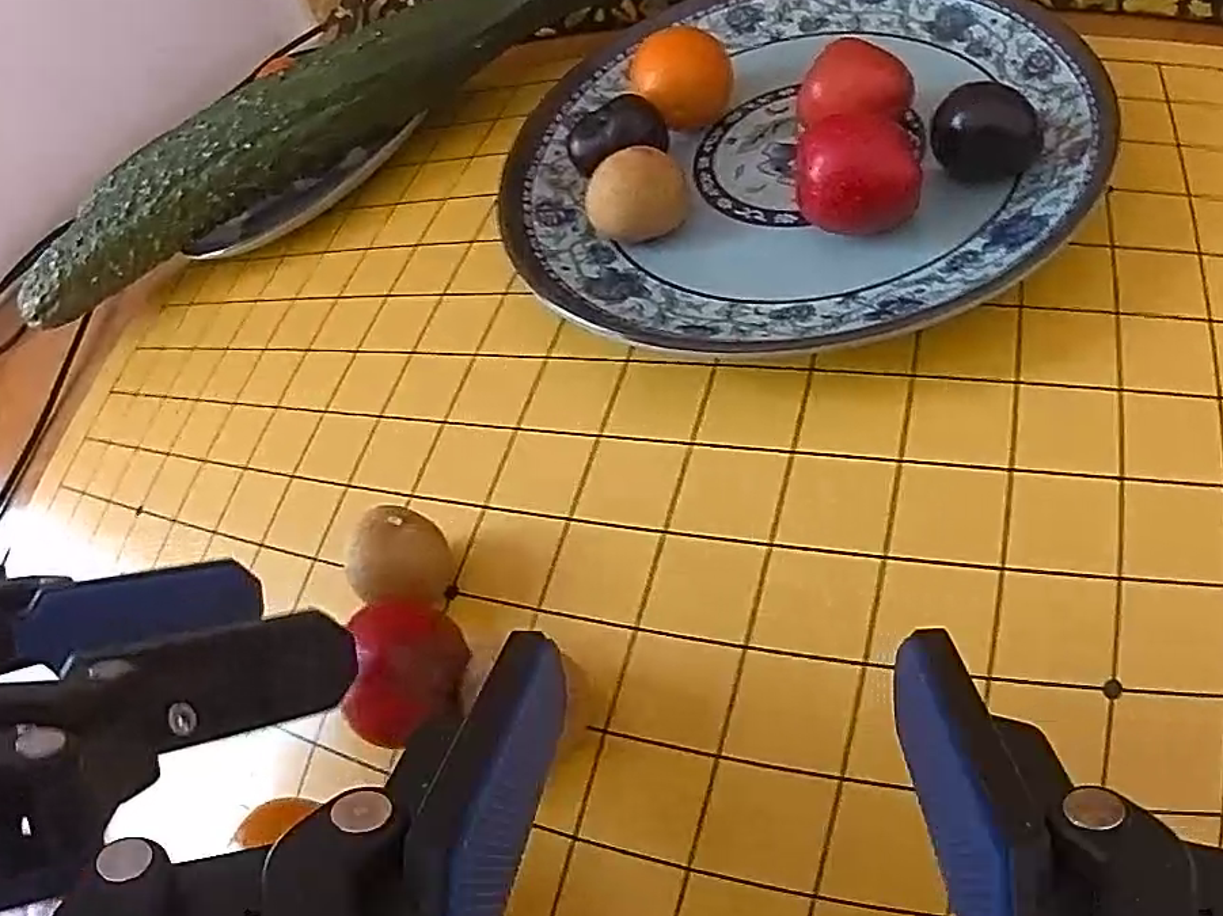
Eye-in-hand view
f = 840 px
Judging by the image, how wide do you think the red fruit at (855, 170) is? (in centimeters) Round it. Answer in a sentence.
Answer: The estimated width of the red fruit at (855, 170) is 3 cm.
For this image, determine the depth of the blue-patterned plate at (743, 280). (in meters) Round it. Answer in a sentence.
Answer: Seen from the camera, the blue-patterned plate at (743, 280) lies at a depth of 0.21 m.
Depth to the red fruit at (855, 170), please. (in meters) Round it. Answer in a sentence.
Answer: The estimated depth of the red fruit at (855, 170) from the camera is 0.19 m.
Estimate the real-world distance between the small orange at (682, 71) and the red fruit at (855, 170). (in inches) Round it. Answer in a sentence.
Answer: Measured in 3D, the distance from the small orange at (682, 71) to the red fruit at (855, 170) is 3 in.
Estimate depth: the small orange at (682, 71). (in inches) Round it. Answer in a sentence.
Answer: The small orange at (682, 71) has a depth from the camera of 9 in.
